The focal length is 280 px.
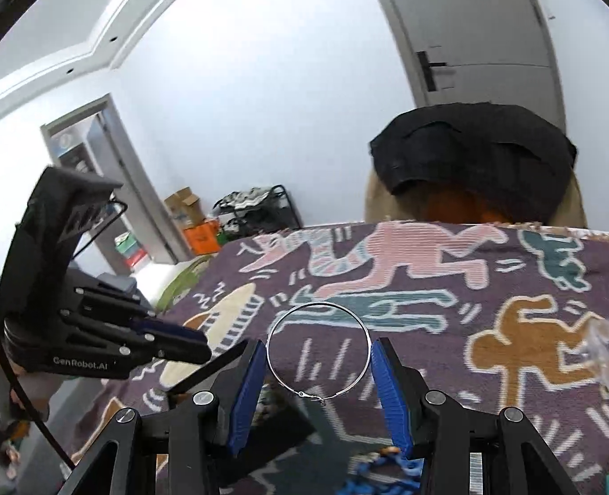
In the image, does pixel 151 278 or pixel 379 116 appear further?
pixel 151 278

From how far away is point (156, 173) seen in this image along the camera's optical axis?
2515mm

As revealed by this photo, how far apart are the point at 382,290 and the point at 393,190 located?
0.283 meters

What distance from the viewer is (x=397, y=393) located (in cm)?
7.6

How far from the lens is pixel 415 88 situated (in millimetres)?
1221

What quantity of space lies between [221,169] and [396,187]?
1.926 metres

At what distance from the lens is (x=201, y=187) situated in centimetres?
239.5

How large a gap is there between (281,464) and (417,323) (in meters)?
0.204

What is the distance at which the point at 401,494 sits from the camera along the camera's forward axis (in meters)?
0.130

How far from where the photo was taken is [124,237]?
3205 mm

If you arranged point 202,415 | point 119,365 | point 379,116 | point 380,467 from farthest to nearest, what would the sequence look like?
point 379,116
point 380,467
point 119,365
point 202,415

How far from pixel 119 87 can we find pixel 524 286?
327.8 cm

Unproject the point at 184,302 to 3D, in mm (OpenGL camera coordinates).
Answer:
(-235, -103, -494)

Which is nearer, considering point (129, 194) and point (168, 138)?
point (168, 138)

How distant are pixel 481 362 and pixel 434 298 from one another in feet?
0.341

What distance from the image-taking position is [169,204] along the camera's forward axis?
2.537 m

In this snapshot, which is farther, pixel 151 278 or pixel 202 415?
pixel 151 278

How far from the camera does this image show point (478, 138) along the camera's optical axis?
1.515 feet

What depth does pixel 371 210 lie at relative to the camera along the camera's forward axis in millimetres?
618

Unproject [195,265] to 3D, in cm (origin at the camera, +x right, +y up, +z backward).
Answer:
(-110.1, -16.4, -262.1)

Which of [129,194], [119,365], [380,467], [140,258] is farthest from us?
[140,258]

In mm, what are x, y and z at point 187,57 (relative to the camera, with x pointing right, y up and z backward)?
(-918, 1498, -1618)

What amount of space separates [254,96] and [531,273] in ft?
6.110
